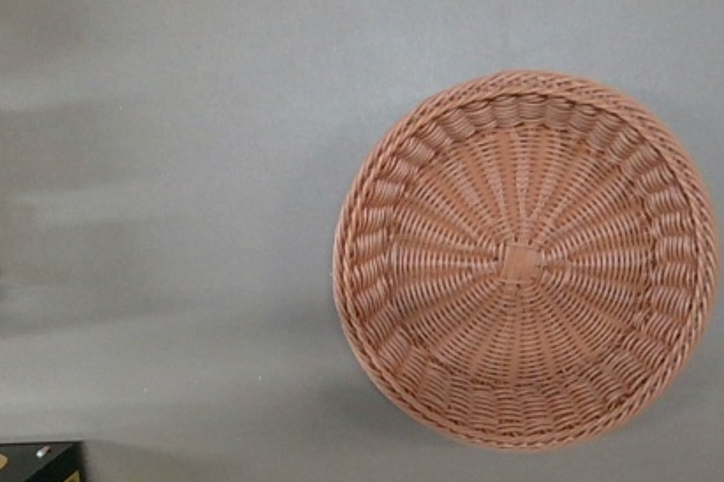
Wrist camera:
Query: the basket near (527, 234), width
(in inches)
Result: 11.4 in
